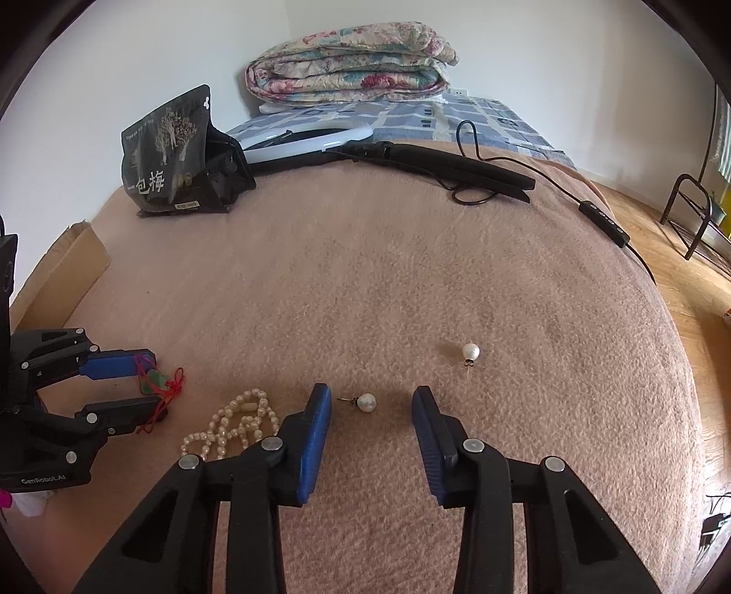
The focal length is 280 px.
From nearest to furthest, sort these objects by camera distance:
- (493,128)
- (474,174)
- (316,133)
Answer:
(474,174) → (316,133) → (493,128)

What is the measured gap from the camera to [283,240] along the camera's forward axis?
21.4cm

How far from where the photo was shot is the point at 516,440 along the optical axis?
10.6 centimetres

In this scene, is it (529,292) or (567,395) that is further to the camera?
(529,292)

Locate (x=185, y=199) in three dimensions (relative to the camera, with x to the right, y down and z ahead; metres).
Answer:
(-0.211, -0.138, 0.257)

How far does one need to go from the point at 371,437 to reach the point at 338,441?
1.4 centimetres

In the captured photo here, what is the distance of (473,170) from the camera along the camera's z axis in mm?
242

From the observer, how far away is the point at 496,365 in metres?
0.13

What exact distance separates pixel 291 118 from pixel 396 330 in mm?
801

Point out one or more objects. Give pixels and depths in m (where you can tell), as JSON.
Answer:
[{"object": "pearl earring", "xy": [366, 403], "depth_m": 0.120}, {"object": "cardboard box", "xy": [60, 270]}, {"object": "white ring light", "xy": [306, 140]}, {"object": "black folded stand", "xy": [439, 162], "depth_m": 0.255}, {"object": "folded quilt", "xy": [352, 64]}]

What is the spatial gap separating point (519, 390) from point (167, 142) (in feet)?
1.34

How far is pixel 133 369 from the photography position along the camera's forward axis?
132mm

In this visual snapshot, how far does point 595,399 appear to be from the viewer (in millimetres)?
110

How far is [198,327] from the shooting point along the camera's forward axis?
16.2 cm

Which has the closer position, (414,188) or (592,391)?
(592,391)

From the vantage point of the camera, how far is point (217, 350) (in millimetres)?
149

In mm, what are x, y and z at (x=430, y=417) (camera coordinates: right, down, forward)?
(22, 34, 91)

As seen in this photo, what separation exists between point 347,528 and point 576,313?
176 mm
